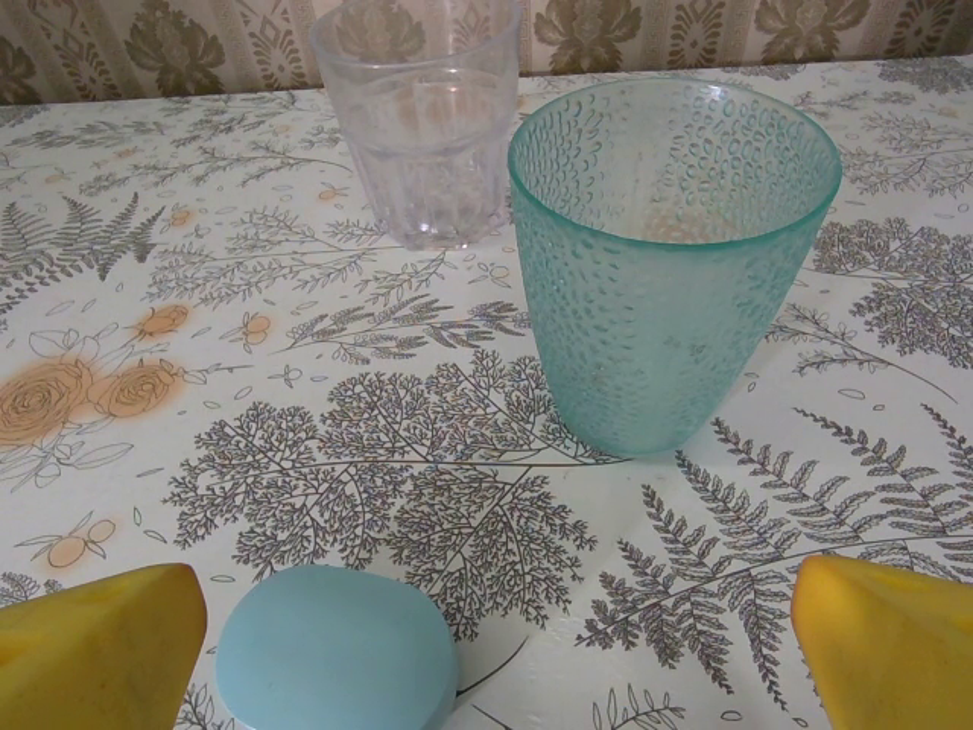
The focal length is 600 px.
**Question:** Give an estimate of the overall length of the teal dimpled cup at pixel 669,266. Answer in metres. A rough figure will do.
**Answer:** Around 0.10 m long.

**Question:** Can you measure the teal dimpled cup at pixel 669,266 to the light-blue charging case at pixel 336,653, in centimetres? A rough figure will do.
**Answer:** roughly 12 cm

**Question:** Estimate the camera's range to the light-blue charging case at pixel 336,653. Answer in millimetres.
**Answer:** Roughly 140 mm from the viewpoint.

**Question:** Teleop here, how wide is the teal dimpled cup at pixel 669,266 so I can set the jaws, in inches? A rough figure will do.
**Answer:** I'd estimate 3 in.

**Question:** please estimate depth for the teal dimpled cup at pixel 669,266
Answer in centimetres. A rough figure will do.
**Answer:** It's 12 cm away.

